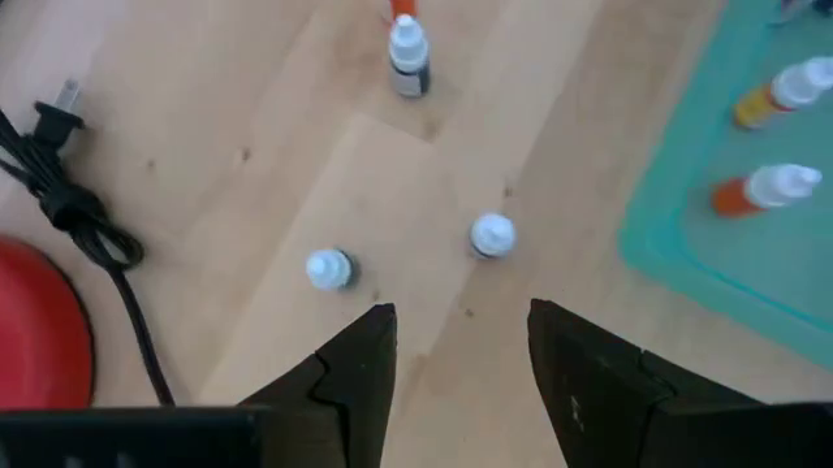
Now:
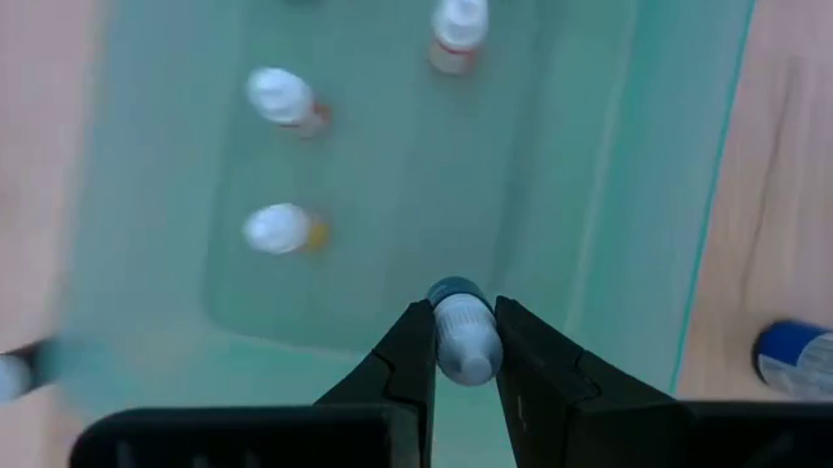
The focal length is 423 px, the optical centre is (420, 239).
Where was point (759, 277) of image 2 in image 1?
out of view
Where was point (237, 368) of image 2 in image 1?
[632, 296]
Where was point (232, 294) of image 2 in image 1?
[646, 231]
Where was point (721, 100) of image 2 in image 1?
out of view
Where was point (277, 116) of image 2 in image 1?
[805, 88]
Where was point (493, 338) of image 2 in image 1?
on the gripper
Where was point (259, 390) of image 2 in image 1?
[646, 322]
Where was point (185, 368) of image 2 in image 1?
[586, 282]
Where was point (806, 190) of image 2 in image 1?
out of view
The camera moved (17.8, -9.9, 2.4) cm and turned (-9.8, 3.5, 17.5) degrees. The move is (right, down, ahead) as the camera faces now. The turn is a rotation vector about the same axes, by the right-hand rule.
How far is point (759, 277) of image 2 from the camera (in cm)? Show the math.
In image 1: out of view, so can't triangulate
Estimated depth ~ 20.1 cm
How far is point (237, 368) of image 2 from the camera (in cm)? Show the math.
In image 1: (632, 296)
Lens distortion: small
Corrected for the turn = (632, 296) rotated by (9.8, -3.5, -17.5) degrees = (598, 163)
Parallax in x = 598 - 237 = 361 px
Pixels from centre = 598 - 420 = 178 px
Depth = (focal length * move right - pixels from centre * move ahead) / parallax = (423 * 17.8 - 178 * 2.4) / 361 = (7529.4 - 427.2) / 361 = 7102.2 / 361 = 19.7 cm
